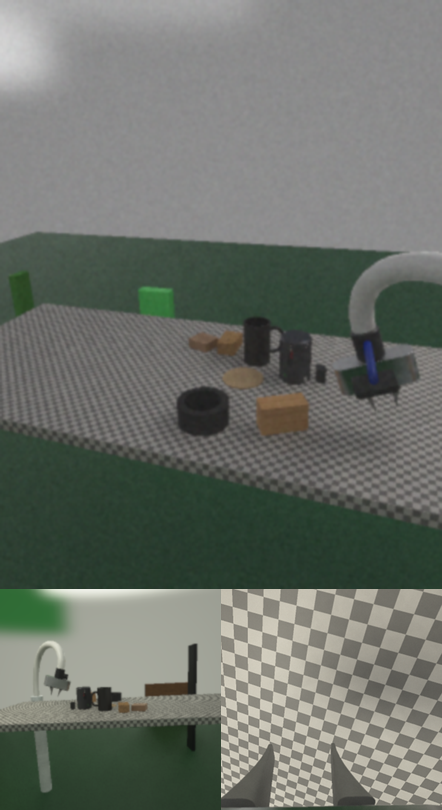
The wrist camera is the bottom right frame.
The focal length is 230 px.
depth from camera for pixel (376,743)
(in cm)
It's roughly 20.0 centimetres from the lens.
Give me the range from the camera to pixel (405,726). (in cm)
It's about 18.4 centimetres away.
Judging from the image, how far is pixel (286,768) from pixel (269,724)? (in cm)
6.0 centimetres
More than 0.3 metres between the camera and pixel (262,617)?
no
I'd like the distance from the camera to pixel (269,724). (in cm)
About 22.2 centimetres from the camera.
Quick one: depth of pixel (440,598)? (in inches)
Approximately 5.4 inches.
